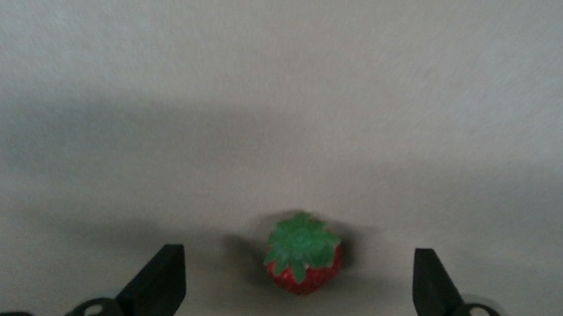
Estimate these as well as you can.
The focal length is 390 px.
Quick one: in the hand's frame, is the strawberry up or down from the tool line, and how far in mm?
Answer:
up 7 mm
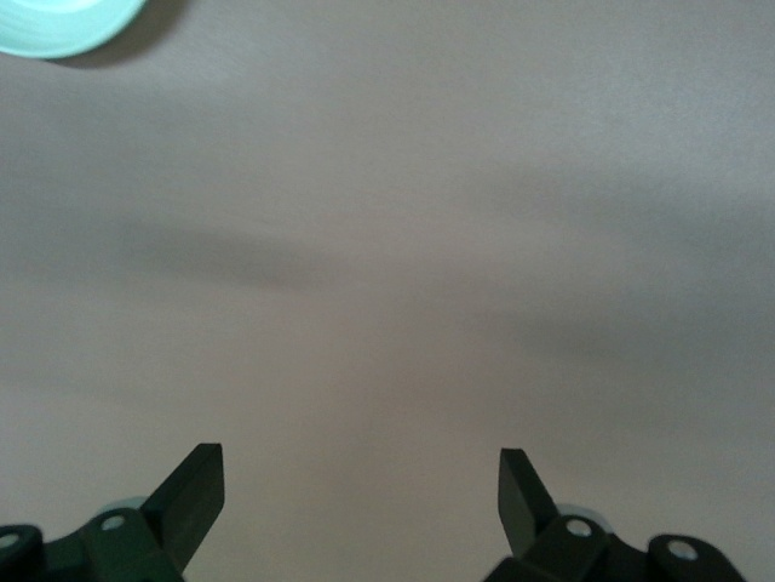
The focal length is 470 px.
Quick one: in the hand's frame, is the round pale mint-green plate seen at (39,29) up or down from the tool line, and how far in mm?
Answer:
up 222 mm
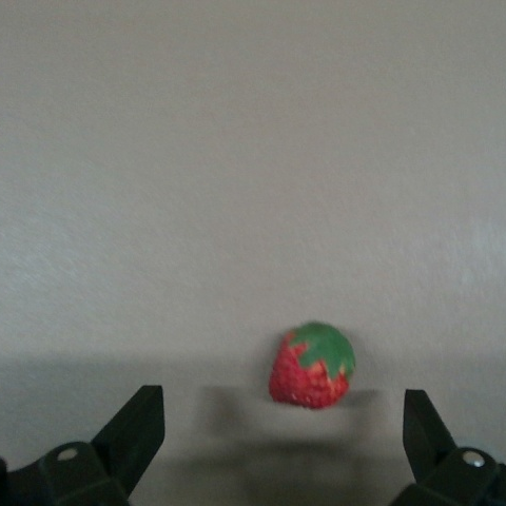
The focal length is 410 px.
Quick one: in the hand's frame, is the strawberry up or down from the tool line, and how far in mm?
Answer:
up 24 mm
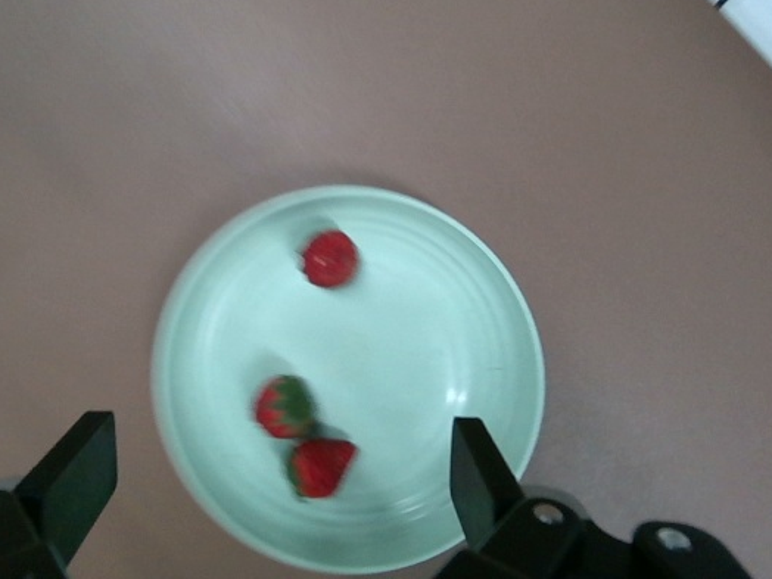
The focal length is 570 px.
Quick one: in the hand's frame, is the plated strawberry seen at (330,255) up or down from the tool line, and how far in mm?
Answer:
up 39 mm
